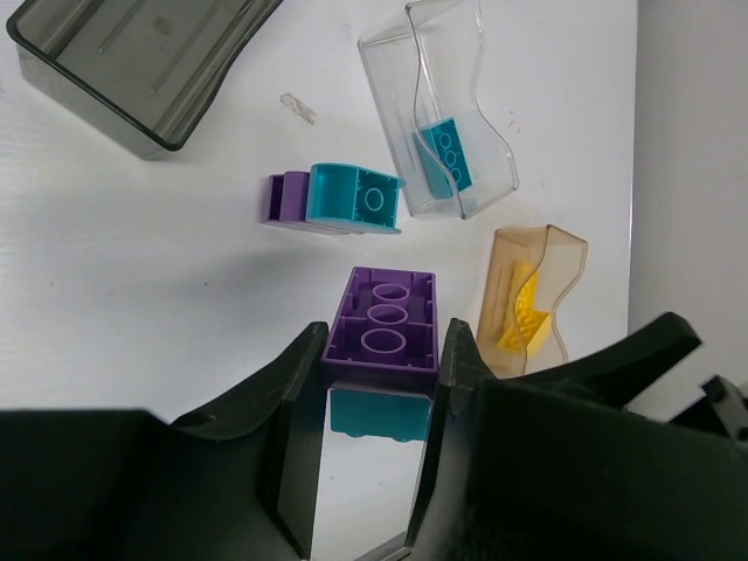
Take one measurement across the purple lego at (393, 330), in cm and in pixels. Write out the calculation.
Physical span ≈ 3.1 cm
Edges: (333, 325), (436, 335)
Span in pixels = √((436 − 333)² + (335 − 325)²) = 103 px
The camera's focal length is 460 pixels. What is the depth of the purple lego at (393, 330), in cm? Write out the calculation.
Depth = focal length × physical span / span in pixels = 460 × 3.1 / 103 = 13.8 cm
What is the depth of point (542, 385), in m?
0.218
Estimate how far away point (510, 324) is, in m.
0.485
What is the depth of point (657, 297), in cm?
73.0
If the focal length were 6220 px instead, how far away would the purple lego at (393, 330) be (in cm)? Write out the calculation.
Depth = focal length × physical span / span in pixels = 6220 × 3.1 / 103 = 187.2 cm
